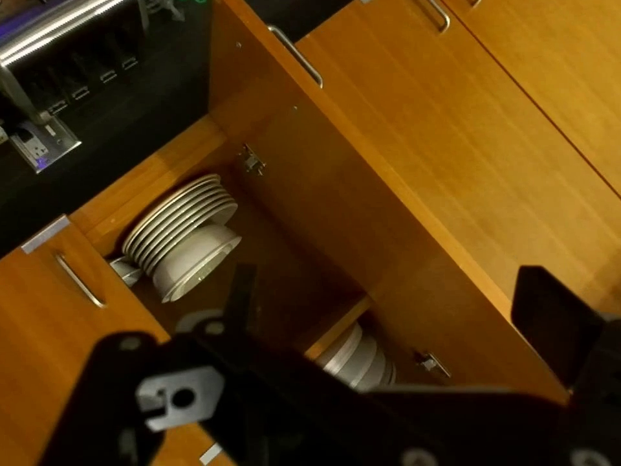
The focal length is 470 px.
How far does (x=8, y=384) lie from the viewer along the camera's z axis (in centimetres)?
67.7

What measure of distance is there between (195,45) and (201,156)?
0.506 m

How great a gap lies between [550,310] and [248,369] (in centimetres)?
9.5

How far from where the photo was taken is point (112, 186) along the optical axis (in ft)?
2.434

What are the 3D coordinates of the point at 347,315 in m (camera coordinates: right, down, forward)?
(0.060, 0.134, 0.770)

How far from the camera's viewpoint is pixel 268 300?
90.9 centimetres

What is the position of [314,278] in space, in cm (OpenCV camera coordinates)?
(0.8, 8.9, 93.1)

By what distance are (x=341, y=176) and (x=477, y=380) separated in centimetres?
36.3

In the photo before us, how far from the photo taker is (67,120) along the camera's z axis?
1.064 meters

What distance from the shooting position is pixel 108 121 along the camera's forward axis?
1.090m

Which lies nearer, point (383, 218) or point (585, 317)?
point (585, 317)

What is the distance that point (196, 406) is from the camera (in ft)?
0.377

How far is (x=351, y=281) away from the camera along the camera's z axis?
803 mm

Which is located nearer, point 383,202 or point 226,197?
point 383,202

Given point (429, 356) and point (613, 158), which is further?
point (613, 158)

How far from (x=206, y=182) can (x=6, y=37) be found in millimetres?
400

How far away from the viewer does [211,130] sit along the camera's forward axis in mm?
782

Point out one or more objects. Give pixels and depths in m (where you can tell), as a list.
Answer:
- bar-shaped metal handle (297,55)
- orange-brown wooden cabinet door (365,213): 0.582 m
